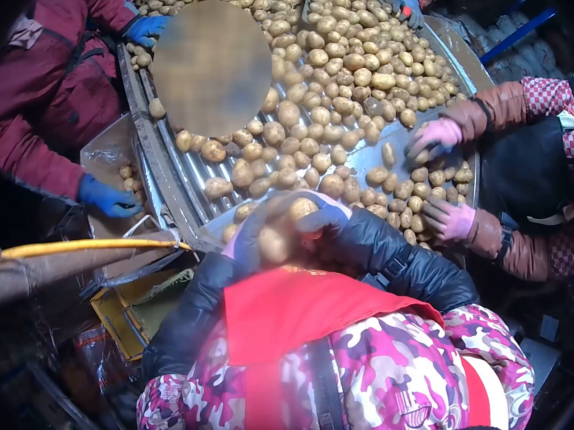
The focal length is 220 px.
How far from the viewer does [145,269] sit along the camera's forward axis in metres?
0.457

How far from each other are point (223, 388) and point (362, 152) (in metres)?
0.545

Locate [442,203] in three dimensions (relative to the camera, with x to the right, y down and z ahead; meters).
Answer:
(0.367, -0.029, 0.430)

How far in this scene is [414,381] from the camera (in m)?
0.100

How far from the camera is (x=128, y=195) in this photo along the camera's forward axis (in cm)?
44.4

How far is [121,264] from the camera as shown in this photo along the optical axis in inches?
19.69

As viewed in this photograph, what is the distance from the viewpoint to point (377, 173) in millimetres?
484

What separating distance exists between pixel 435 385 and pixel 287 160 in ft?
1.491

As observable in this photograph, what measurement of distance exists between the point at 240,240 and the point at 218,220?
15.7 centimetres

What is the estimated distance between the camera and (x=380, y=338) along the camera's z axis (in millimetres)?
145

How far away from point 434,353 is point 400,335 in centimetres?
3.5

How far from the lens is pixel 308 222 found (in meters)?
0.320

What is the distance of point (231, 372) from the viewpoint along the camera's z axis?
0.151 meters

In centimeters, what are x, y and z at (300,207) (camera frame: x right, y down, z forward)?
(2.0, -1.2, 33.5)

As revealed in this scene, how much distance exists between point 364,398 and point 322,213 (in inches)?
10.05

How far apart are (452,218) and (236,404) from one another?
1.718ft

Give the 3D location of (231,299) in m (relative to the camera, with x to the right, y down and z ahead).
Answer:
(-0.068, 0.103, 0.250)

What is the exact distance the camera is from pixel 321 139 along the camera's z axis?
1.637 feet
